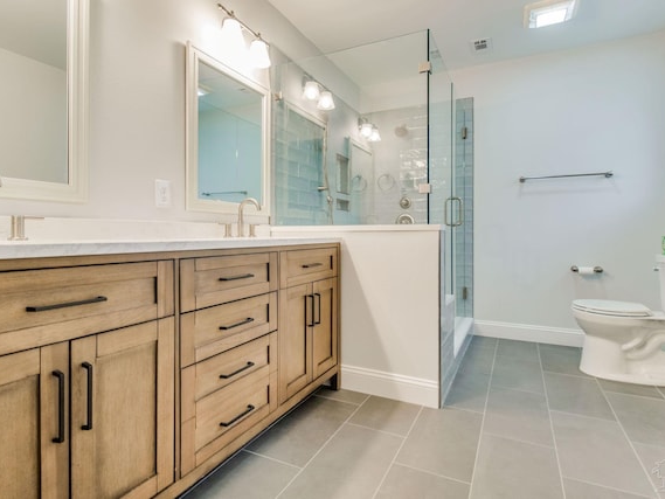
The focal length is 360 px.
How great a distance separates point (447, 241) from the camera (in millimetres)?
2200

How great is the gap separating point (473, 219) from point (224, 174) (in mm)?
2227

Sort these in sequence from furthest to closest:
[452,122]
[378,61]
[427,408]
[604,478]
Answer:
[452,122], [378,61], [427,408], [604,478]

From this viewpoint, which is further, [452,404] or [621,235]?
[621,235]

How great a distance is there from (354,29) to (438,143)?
1122mm

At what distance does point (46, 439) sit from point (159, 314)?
1.16 feet

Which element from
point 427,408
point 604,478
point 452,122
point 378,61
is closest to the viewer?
point 604,478

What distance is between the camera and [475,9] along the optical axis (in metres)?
2.38

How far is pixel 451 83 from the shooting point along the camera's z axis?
2.96 metres

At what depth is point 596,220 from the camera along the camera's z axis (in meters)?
2.79

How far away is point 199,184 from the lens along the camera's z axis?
1.84 meters

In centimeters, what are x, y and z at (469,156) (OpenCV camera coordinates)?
(123, -84, 320)

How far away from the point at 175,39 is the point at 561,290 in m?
3.17

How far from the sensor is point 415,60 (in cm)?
216

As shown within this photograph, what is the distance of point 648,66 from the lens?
8.65ft

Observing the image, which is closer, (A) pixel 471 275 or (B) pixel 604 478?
(B) pixel 604 478

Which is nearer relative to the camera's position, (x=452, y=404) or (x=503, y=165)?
(x=452, y=404)

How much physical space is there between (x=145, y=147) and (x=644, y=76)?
3.44 m

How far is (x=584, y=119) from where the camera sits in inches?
111

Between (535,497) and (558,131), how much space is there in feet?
9.00

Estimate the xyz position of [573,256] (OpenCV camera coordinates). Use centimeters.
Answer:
(196, 6, 287)

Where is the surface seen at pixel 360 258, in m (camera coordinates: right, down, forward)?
(0.16, 0.05, 2.04)

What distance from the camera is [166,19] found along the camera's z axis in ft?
5.46
